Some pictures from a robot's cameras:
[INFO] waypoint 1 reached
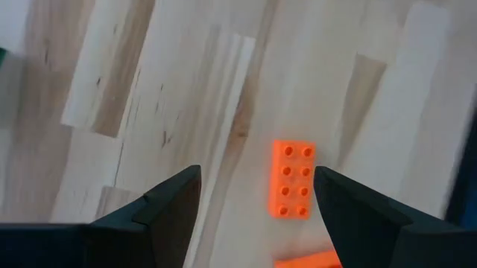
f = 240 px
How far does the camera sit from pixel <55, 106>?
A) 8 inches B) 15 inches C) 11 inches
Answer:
A
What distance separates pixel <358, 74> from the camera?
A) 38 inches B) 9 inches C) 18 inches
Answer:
B
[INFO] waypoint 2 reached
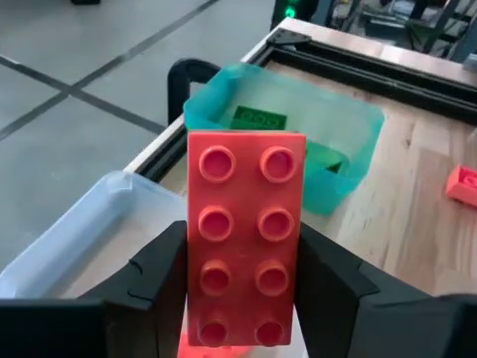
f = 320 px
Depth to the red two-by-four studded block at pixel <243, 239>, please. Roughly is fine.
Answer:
3 inches
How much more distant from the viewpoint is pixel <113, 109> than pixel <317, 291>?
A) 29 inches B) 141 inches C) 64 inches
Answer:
C
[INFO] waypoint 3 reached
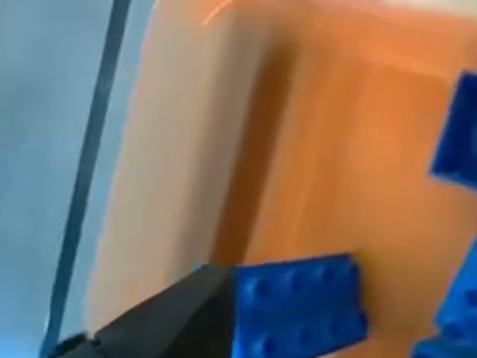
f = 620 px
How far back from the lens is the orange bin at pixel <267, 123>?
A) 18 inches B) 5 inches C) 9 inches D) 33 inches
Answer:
C
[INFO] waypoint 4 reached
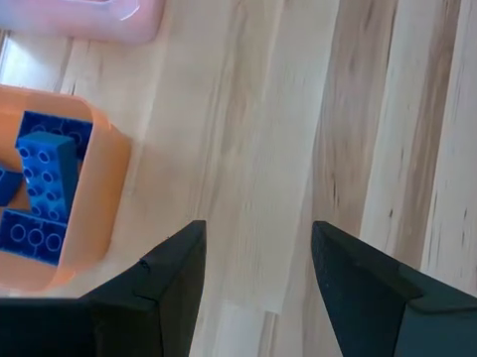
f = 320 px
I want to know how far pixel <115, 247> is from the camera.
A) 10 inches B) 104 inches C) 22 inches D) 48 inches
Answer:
A
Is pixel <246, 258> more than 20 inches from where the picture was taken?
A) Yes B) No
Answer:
B
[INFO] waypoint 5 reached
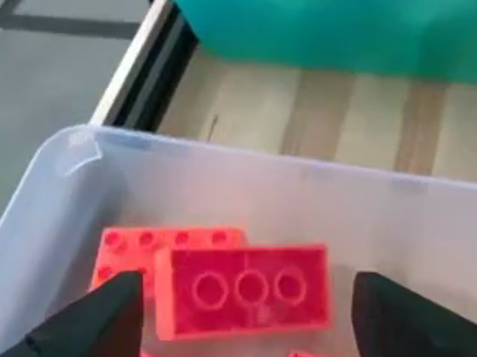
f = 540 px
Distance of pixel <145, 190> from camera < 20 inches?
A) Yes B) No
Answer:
A
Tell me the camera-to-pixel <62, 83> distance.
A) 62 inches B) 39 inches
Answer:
A
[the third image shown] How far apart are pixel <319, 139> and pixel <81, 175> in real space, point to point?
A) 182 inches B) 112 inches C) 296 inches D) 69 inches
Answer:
D
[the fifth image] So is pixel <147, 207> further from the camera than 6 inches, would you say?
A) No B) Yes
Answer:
B
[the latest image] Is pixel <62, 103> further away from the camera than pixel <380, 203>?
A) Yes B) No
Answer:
A
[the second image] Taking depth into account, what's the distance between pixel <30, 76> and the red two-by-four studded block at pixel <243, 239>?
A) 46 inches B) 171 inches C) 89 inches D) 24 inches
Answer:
C
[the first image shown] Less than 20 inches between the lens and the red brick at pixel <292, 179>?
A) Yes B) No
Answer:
A
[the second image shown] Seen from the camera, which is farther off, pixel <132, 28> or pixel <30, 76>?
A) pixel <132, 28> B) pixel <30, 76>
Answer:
A
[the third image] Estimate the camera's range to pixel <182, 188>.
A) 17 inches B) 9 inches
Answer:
B
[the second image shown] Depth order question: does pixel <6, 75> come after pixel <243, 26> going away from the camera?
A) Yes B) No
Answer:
B
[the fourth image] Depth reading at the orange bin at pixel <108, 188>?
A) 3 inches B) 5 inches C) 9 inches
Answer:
C
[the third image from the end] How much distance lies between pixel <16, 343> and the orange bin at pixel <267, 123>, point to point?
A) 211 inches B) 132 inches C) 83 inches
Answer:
C
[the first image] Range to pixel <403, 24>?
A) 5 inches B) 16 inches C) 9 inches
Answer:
C
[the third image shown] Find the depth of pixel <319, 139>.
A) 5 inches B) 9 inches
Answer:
B
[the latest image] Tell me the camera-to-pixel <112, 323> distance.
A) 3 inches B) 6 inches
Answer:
A
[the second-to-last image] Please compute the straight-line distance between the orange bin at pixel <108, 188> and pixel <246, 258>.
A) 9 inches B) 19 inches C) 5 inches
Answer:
C
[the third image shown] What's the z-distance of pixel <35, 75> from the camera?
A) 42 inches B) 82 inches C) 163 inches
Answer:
B
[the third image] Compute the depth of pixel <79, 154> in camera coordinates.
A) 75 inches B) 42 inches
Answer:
A
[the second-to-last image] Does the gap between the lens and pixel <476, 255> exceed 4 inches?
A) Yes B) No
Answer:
A
